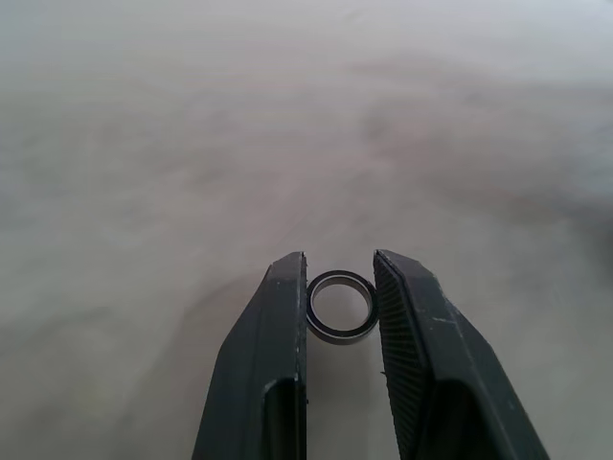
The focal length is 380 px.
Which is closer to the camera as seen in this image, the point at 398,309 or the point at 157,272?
the point at 398,309

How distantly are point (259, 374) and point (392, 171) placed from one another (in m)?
0.118

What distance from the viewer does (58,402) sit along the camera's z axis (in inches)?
3.21

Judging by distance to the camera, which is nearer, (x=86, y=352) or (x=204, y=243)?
(x=86, y=352)

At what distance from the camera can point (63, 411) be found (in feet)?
0.263

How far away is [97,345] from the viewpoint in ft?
0.300

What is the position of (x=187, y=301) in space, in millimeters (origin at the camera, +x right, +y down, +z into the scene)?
(-33, 19, 104)

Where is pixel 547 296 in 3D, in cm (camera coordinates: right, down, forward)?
(7.6, 2.0, 11.9)

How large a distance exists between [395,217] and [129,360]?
95 mm

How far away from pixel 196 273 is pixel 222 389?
5.6 cm

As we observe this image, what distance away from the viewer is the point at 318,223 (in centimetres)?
13.1

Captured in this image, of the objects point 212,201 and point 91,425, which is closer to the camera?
point 91,425

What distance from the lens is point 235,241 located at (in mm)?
121

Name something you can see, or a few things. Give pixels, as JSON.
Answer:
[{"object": "small metal ring", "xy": [341, 306]}]

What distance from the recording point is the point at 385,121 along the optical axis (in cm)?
18.9

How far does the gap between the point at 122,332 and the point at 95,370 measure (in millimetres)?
10

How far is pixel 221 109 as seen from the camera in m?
0.180

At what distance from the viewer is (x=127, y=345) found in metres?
0.092
